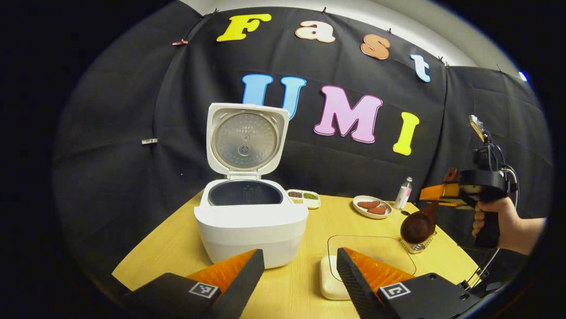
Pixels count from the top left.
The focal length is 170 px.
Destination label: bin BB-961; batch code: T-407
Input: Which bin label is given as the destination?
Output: BB-961
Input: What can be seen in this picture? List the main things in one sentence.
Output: There is an open white rice cooker, a plate with reddish-brown food, a small bottle, a divided tray, a hand holding a gripper device, and colorful letters on a dark curtain.
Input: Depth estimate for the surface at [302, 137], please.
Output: It's 85.6 cm away.
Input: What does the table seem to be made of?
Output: Light-colored wood
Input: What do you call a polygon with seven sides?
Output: A polygon with seven sides is called a heptagon.
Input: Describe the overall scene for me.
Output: A white appliance with its lid open stands on a light table, with some dishes and a bottle further back. Black fabric hangs behind the table with big, bright letters on it. On the right, a person's hand reaches in holding a black and orange device.
